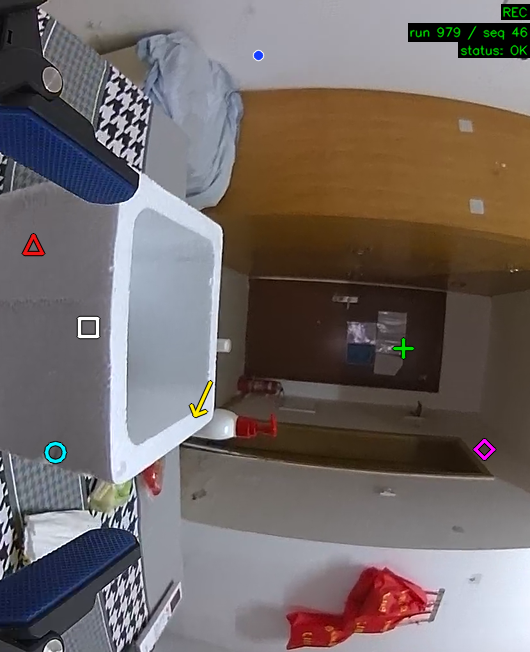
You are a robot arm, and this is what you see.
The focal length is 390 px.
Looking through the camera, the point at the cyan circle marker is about 0.21 m away.
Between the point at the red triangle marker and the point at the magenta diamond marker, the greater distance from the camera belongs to the point at the magenta diamond marker.
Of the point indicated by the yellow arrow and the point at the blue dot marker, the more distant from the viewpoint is the point at the blue dot marker.
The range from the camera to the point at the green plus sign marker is 3.89 m.
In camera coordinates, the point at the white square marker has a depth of 0.19 m.
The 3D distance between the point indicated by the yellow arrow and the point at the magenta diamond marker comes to 2.97 m.
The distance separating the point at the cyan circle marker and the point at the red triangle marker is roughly 0.13 m.
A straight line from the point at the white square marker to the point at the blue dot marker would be 1.47 m long.
